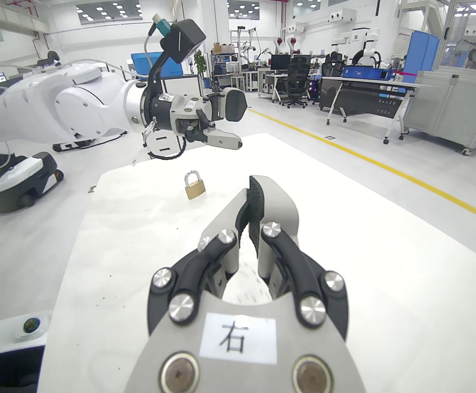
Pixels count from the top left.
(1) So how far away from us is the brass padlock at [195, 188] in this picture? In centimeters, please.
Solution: 40.5 cm
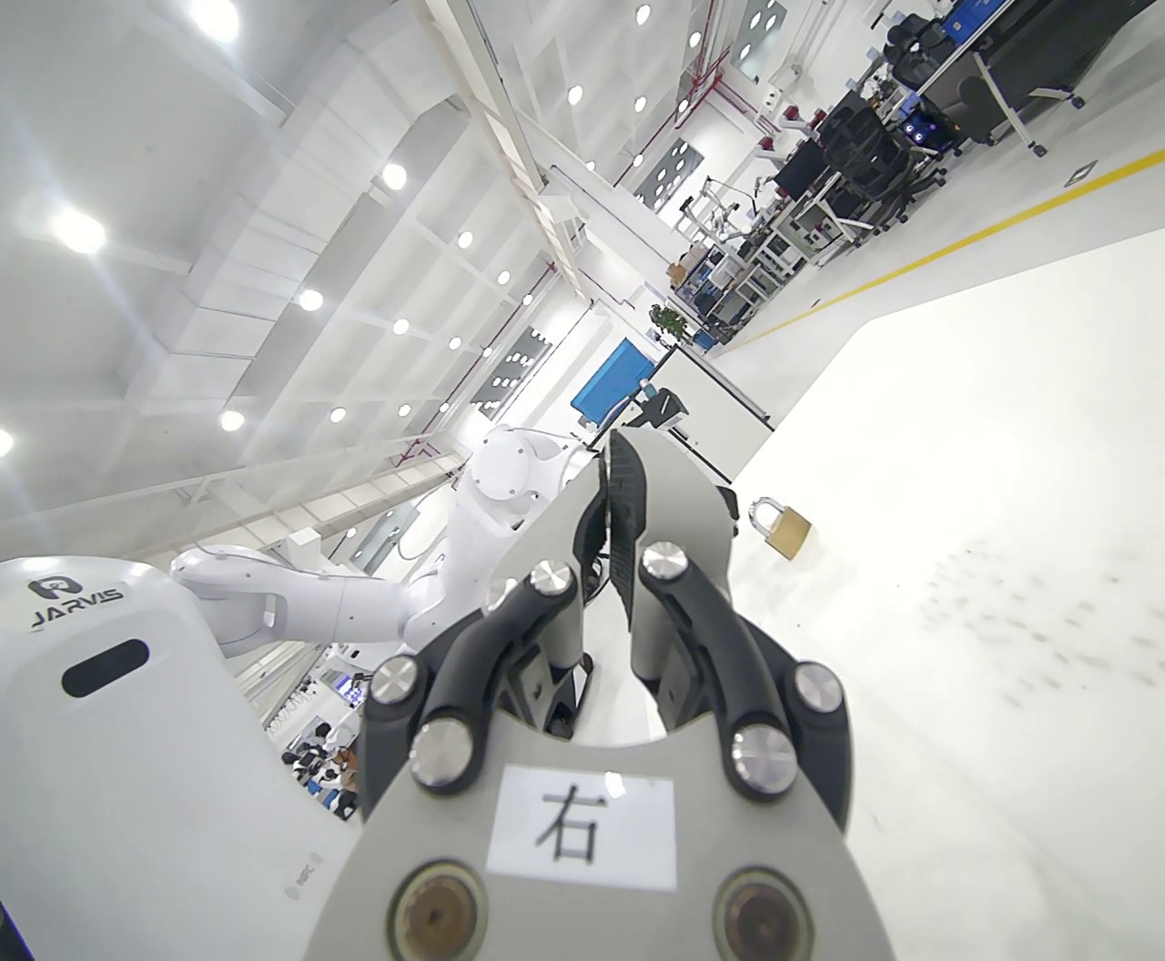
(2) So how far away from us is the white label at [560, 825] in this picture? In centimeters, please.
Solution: 5.0 cm
